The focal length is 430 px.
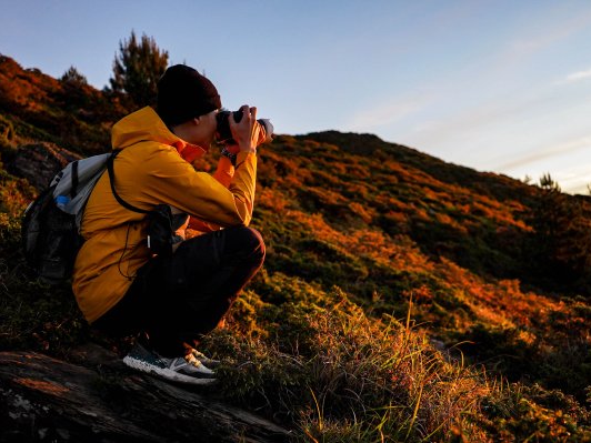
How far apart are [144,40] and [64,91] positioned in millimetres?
3862

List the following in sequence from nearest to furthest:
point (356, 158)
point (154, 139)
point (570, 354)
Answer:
point (154, 139) < point (570, 354) < point (356, 158)

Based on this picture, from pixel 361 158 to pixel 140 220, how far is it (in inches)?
1045

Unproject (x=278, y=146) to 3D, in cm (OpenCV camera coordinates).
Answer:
(-106, -466, 2636)

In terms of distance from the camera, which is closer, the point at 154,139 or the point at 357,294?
the point at 154,139

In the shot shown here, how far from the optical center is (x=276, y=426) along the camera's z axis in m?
2.42

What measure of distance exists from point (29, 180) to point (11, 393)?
19.8ft

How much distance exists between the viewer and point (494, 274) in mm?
13311

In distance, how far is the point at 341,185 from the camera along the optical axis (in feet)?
63.1

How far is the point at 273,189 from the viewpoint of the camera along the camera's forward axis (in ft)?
48.9

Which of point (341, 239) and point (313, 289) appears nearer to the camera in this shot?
point (313, 289)

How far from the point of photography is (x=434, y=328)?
6.73 metres

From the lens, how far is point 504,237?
16.7 meters

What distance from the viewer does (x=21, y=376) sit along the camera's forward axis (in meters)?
2.16

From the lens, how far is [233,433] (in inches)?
86.8

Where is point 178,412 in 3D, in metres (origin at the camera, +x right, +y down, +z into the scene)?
(-0.62, 1.00, 2.25)

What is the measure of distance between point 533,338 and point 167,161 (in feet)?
19.2

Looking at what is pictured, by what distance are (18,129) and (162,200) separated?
943 centimetres

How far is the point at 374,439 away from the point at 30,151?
7597mm

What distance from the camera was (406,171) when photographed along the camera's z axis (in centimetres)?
2634

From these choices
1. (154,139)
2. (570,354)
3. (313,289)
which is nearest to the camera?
(154,139)

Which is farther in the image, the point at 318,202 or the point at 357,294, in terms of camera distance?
the point at 318,202

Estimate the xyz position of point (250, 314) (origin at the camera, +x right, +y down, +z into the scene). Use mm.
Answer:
(-473, 982, 4501)
